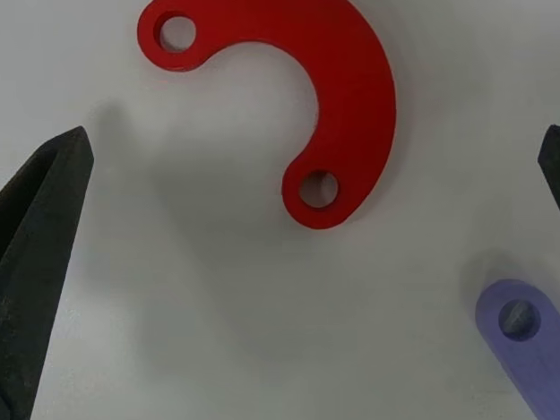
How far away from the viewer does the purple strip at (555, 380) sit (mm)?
142 mm
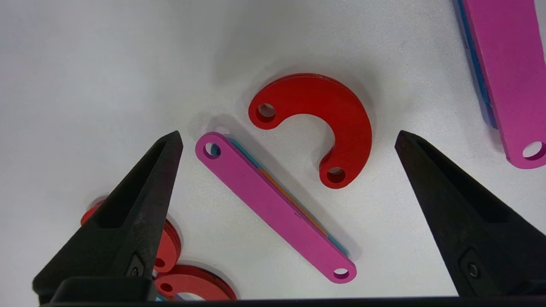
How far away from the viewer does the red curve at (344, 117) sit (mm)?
136 mm
